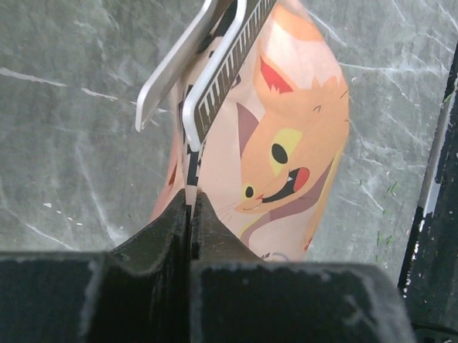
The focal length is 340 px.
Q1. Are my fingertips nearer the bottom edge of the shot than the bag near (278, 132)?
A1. yes

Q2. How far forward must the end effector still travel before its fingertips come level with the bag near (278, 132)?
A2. 3.6 cm

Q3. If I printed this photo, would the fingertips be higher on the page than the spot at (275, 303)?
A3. yes

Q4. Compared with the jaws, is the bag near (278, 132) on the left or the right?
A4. right

